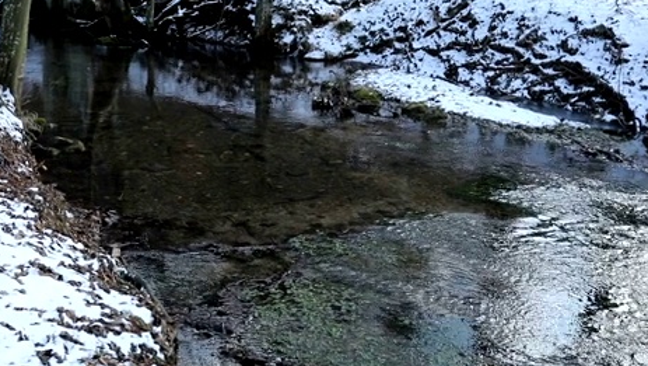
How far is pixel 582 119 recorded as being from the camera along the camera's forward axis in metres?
17.3

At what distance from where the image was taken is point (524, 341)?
7.48 meters

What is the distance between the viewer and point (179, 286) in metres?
8.01

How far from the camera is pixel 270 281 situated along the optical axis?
8.36 metres

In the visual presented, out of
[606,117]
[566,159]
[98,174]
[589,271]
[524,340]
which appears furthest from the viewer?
[606,117]

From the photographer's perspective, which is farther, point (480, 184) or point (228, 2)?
point (228, 2)

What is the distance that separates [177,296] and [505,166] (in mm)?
8043

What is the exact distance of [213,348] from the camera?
268 inches

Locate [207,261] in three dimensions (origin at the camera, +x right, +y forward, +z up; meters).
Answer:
(-1.42, 8.72, -0.96)

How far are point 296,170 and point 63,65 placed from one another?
1092 centimetres

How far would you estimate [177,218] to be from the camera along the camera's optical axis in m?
10.0

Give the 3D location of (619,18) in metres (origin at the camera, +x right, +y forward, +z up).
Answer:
(7.38, 18.80, 4.09)

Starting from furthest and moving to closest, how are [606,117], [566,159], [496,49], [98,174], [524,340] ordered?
[496,49]
[606,117]
[566,159]
[98,174]
[524,340]

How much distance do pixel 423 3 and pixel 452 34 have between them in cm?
218

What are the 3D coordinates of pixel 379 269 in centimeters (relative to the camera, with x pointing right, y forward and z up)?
(69, 892, -107)

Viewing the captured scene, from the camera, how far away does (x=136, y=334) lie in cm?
585

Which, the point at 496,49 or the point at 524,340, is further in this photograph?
the point at 496,49

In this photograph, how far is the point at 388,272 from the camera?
349 inches

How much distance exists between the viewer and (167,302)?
24.9 ft

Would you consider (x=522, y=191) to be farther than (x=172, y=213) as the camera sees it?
Yes

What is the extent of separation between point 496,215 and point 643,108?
7.57 m

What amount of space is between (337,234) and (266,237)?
1.02 meters

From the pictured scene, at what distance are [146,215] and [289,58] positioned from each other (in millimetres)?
14293
